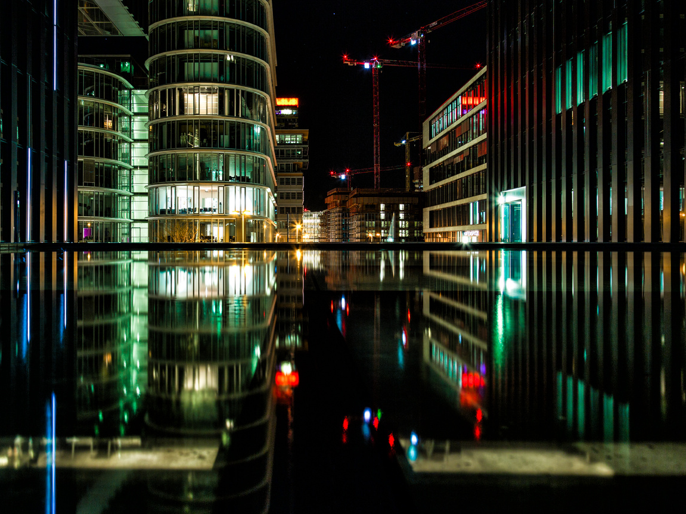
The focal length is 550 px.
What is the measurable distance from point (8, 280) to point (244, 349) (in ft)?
15.7

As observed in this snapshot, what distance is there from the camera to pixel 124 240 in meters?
61.9

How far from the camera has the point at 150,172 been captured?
2317 inches

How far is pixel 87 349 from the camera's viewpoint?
2020mm

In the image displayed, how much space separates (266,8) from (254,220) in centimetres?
2476

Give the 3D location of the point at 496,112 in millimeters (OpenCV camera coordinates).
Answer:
(14631, -13934, 53993)

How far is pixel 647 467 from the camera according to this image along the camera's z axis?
1.09 metres

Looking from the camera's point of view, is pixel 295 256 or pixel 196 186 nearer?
pixel 295 256

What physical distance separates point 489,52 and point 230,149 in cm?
2814

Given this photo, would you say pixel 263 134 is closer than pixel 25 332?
No

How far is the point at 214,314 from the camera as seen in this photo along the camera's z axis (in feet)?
10.2

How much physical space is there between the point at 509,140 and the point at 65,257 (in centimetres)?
4471

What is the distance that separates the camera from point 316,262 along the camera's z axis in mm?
10943

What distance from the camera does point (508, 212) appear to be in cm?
5440

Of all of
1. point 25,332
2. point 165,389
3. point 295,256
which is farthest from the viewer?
point 295,256

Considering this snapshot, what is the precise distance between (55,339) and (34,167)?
29.8 meters

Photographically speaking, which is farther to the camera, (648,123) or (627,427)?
(648,123)

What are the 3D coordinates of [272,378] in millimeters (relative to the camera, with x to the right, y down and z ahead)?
(-221, 375, 1692)

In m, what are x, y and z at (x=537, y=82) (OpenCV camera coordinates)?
(15.43, -14.06, 45.24)

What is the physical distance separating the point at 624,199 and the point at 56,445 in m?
38.0

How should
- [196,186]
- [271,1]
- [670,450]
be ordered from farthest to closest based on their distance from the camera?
[271,1]
[196,186]
[670,450]

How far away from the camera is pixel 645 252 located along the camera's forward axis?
851 inches

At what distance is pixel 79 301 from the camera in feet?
12.0
